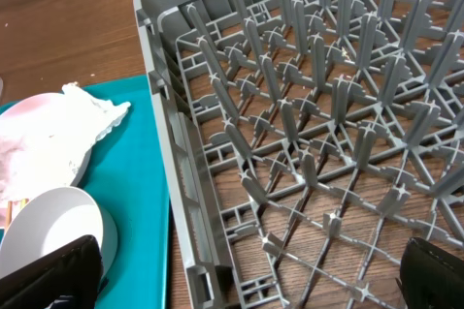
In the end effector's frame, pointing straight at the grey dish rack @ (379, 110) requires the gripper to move down.
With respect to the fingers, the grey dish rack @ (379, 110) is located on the right.
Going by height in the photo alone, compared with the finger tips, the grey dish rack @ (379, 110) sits higher.
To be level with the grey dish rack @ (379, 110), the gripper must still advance 0.242m.
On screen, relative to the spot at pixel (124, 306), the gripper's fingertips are higher.
